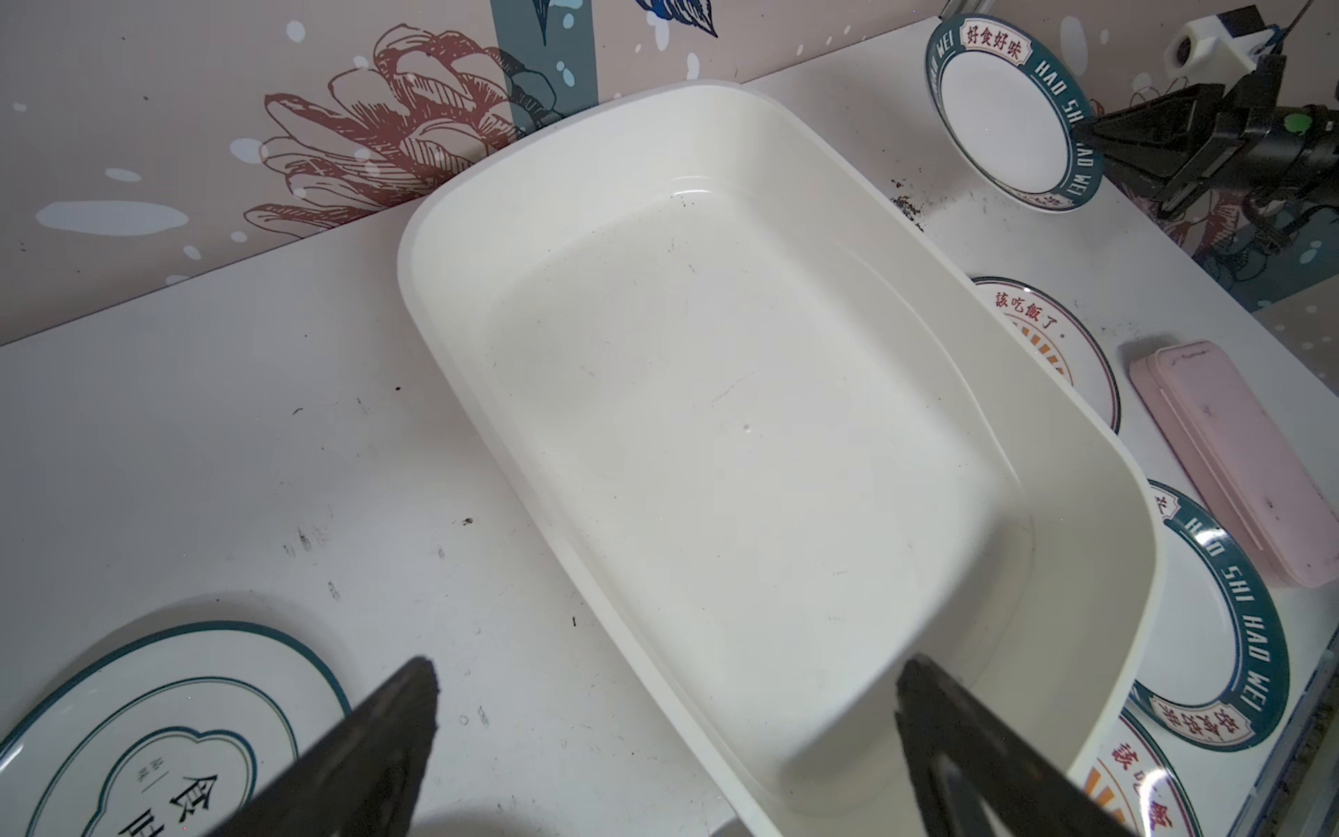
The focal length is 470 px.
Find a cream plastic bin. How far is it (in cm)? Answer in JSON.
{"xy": [811, 475], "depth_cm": 36.2}
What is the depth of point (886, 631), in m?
0.33
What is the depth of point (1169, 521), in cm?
39.5
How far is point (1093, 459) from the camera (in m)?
0.32
